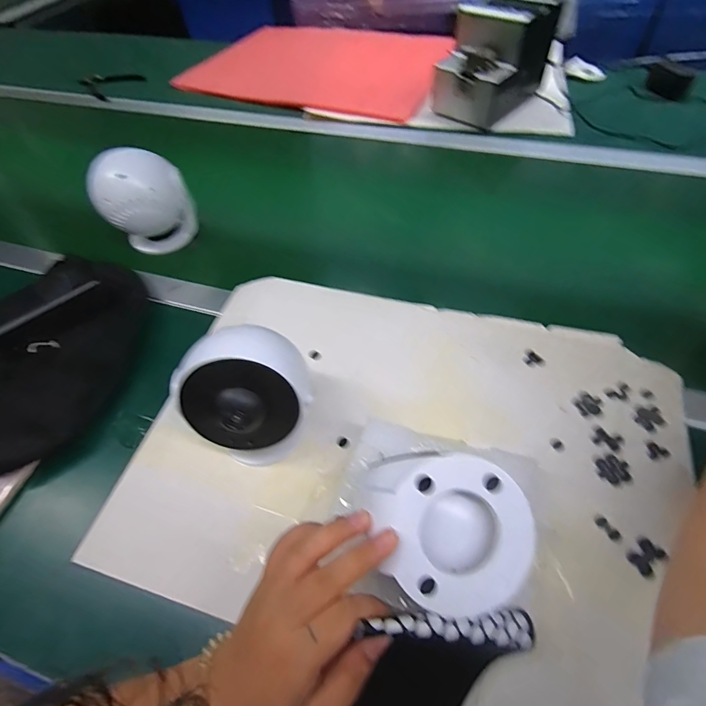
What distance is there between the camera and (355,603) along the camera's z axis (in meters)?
0.218

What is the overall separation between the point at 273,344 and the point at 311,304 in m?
0.169

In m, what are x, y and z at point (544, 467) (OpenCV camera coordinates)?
(0.172, 0.102, 0.362)

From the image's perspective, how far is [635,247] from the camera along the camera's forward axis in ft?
3.463

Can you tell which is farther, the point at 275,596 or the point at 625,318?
the point at 625,318

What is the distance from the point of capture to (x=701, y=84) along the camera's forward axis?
731mm

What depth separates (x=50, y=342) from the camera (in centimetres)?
46.3

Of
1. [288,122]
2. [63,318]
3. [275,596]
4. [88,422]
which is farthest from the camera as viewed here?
[288,122]

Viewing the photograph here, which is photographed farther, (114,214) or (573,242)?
(573,242)

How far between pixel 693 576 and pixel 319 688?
0.669 feet

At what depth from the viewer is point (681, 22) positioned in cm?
83.7

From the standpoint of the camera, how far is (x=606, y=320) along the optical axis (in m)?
1.133

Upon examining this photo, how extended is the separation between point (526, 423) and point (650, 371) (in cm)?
14.1

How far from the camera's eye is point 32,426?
39.4 centimetres

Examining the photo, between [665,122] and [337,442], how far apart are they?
2.601 feet

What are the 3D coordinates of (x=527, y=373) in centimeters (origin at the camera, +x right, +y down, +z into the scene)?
(18.2, 2.2, 41.9)

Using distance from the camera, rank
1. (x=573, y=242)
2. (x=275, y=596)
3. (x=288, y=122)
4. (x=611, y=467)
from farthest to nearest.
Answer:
(x=573, y=242) → (x=288, y=122) → (x=611, y=467) → (x=275, y=596)

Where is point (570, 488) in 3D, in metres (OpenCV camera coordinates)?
(0.189, 0.118, 0.351)

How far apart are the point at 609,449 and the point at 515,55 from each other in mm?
634

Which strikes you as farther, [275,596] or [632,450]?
[632,450]

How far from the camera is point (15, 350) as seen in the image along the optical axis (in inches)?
17.10

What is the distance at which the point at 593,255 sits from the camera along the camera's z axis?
109.8cm

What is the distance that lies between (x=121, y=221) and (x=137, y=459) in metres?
0.311
